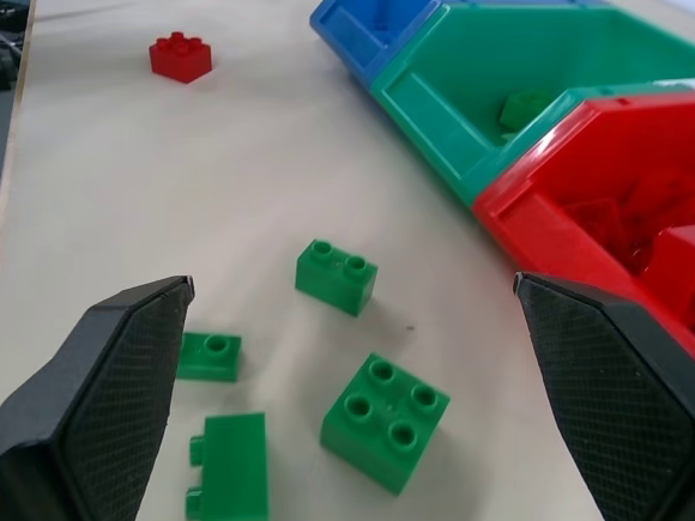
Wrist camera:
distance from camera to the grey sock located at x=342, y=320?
No grey sock visible.

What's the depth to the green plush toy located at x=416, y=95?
No green plush toy visible.

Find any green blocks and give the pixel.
x=387, y=419

